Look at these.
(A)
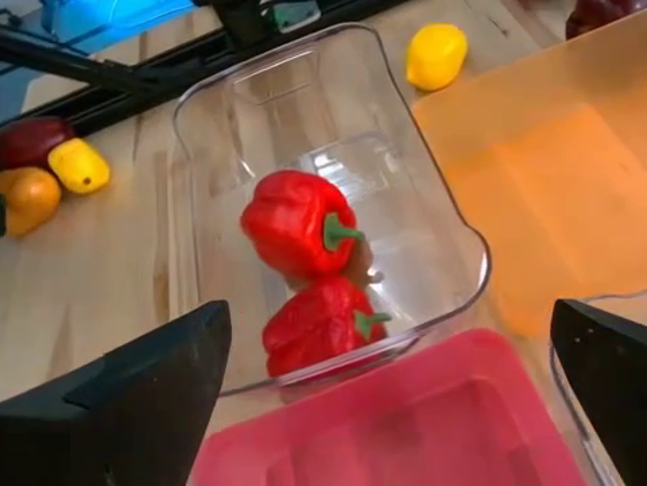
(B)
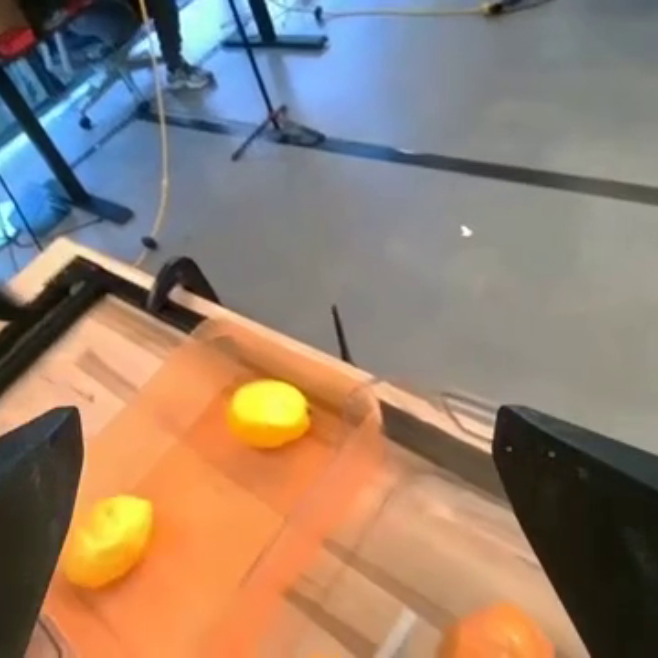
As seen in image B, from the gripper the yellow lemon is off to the left.
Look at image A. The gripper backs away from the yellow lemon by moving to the left.
